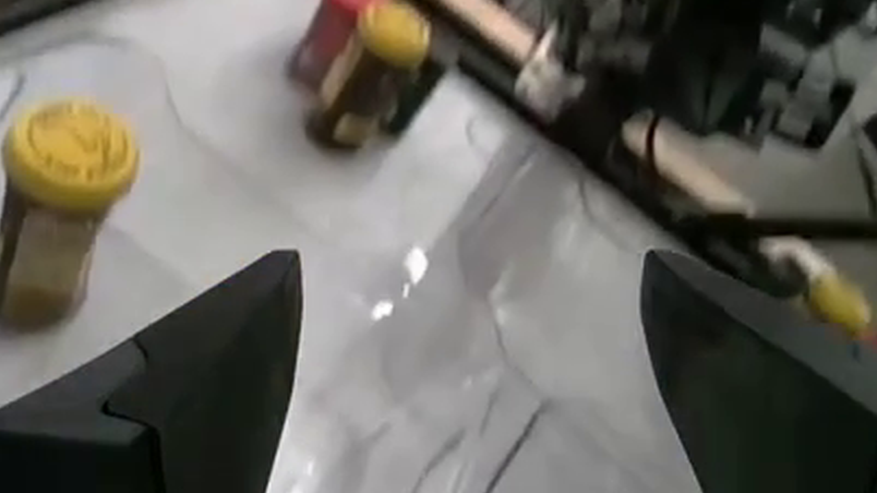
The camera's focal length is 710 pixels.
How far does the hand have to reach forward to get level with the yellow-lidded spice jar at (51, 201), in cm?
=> Something like 14 cm.
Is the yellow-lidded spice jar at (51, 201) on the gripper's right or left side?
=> Looks like left.
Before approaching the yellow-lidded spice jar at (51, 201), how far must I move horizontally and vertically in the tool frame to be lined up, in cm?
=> The gripper should go 15 cm left and 5 cm down.
